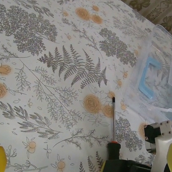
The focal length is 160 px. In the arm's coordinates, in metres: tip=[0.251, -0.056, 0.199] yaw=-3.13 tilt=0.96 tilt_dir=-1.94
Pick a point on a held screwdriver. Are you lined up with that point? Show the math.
Held screwdriver: pixel (113, 124)
Going straight down, the gripper lands at: (28, 160)
Offset right in the image: about 0.164 m
Offset up in the image: about 0.070 m
Image right, in the arm's axes = (cos(yaw), sin(yaw)) = (cos(-3.13), sin(-3.13)) = (-1.000, -0.012)
Image up, in the arm's axes = (-sin(yaw), cos(yaw)) = (0.012, -1.000)
Move = offset right * image right + offset up * image up = 0.164 * (-1.000, -0.012) + 0.070 * (0.012, -1.000) = (-0.163, -0.072) m
New position = tip + move = (0.251, -0.056) + (-0.163, -0.072) = (0.088, -0.128) m
Distance to move = sqrt((-0.163)^2 + (-0.072)^2) = 0.178 m
Lined up (within 0.02 m)? 0.178 >= 0.02, so no
